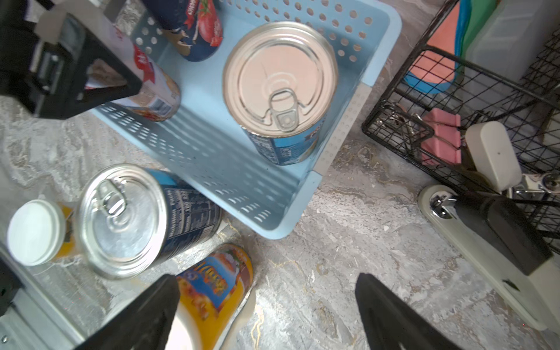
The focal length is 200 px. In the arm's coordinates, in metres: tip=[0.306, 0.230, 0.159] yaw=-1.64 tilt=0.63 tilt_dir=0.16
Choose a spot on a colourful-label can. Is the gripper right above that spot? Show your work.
Colourful-label can: at (214, 283)
Where the gripper would land: (290, 236)
Offset right in the image ≈ -0.056 m
Offset up in the image ≈ -0.025 m
Image right, in the arm's axes = (cos(yaw), sin(yaw)) = (cos(-1.64), sin(-1.64)) = (-0.069, -0.998)
Image up, in the arm's axes = (-sin(yaw), cos(yaw)) = (0.998, -0.069)
Move = offset right × image right + offset up × image up = -0.056 × (-0.069, -0.998) + (-0.025) × (0.998, -0.069) = (-0.021, 0.058) m
Goal = tip + move = (0.306, 0.230) + (-0.021, 0.058) = (0.285, 0.288) m
Distance to move = √((-0.021)² + 0.058²) = 0.062 m
Lined up (within 0.02 m)? 0.062 ≥ 0.02, so no
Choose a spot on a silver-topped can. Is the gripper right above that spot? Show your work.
Silver-topped can: at (281, 71)
Where the gripper would land: (290, 236)
Offset right in the image ≈ 0.001 m
Offset up in the image ≈ 0.130 m
Image right, in the arm's axes = (cos(yaw), sin(yaw)) = (cos(-1.64), sin(-1.64)) = (-0.069, -0.998)
Image up, in the arm's axes = (-sin(yaw), cos(yaw)) = (0.998, -0.069)
Move = offset right × image right + offset up × image up = 0.001 × (-0.069, -0.998) + 0.130 × (0.998, -0.069) = (0.130, -0.010) m
Goal = tip + move = (0.306, 0.230) + (0.130, -0.010) = (0.436, 0.220) m
Distance to move = √(0.130² + (-0.010)²) = 0.130 m
Lined up (within 0.02 m)? 0.130 ≥ 0.02, so no
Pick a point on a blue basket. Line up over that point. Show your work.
Blue basket: at (199, 142)
Where the gripper would land: (290, 236)
Offset right in the image ≈ -0.125 m
Offset up in the image ≈ 0.115 m
Image right, in the arm's axes = (cos(yaw), sin(yaw)) = (cos(-1.64), sin(-1.64)) = (-0.069, -0.998)
Image up, in the arm's axes = (-sin(yaw), cos(yaw)) = (0.998, -0.069)
Move = offset right × image right + offset up × image up = -0.125 × (-0.069, -0.998) + 0.115 × (0.998, -0.069) = (0.123, 0.117) m
Goal = tip + move = (0.306, 0.230) + (0.123, 0.117) = (0.429, 0.347) m
Distance to move = √(0.123² + 0.117²) = 0.170 m
Lined up already (within 0.02 m)? 0.170 ≥ 0.02, so no
